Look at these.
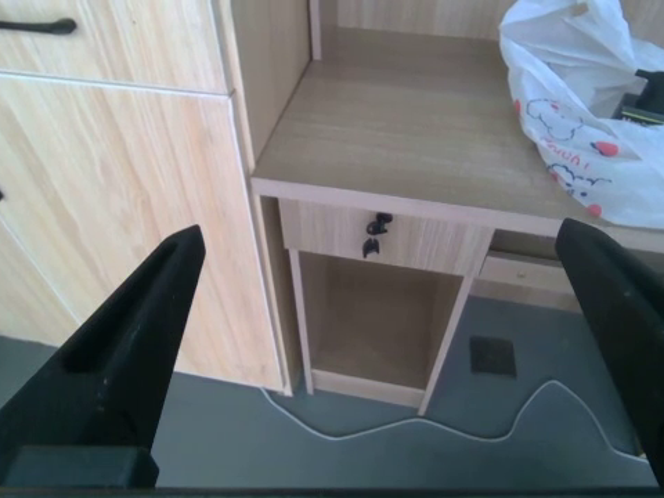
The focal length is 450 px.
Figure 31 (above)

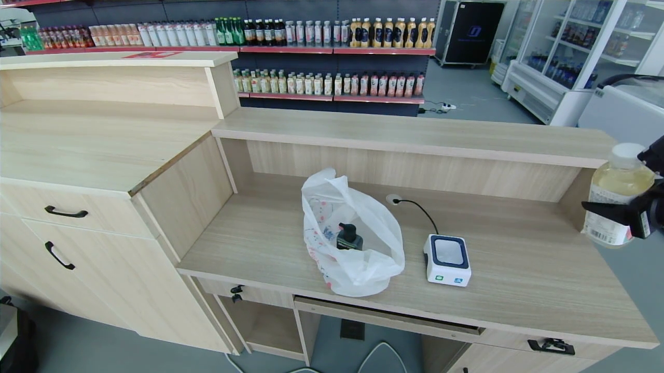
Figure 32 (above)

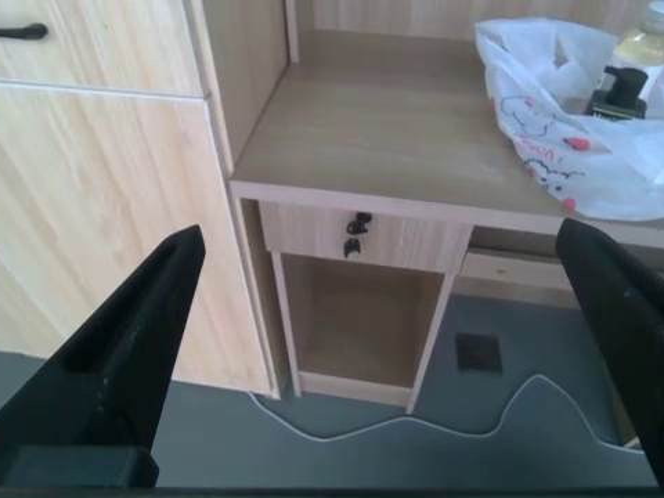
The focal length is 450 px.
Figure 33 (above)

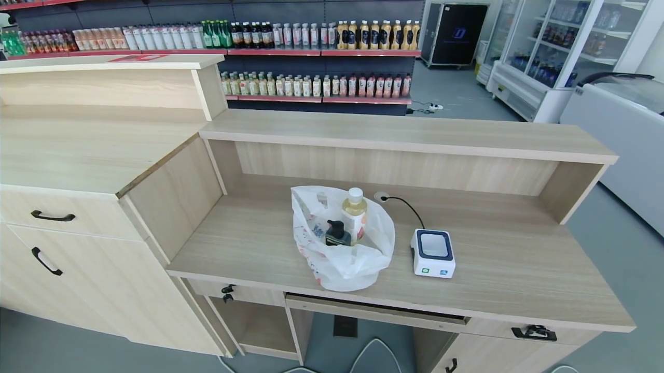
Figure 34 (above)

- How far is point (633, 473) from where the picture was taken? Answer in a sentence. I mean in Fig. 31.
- The range from the camera to point (633, 473) is 950 mm.
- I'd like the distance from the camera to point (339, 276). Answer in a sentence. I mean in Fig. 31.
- Along the camera's viewing axis, point (339, 276) is 1114 mm out.
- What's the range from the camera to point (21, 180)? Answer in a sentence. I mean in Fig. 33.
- The camera sees point (21, 180) at a depth of 618 mm.
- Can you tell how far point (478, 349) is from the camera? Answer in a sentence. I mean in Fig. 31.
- Along the camera's viewing axis, point (478, 349) is 1115 mm out.
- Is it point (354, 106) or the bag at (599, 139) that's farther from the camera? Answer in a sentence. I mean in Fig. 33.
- Out of point (354, 106) and the bag at (599, 139), the one further from the camera is point (354, 106).
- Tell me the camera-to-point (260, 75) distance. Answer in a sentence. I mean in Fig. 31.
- The distance from the camera to point (260, 75) is 557 mm.
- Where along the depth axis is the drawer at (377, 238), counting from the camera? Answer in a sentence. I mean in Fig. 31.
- The drawer at (377, 238) lies at roughly 623 mm from the camera.
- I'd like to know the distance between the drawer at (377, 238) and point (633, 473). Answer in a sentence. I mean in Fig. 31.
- From the drawer at (377, 238) to point (633, 473) it is 828 mm.
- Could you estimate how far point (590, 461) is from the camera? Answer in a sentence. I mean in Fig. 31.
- In camera coordinates, point (590, 461) has a depth of 965 mm.
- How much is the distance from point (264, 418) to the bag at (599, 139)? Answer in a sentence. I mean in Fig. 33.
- In the real scene, point (264, 418) and the bag at (599, 139) are separated by 850 mm, point to point.
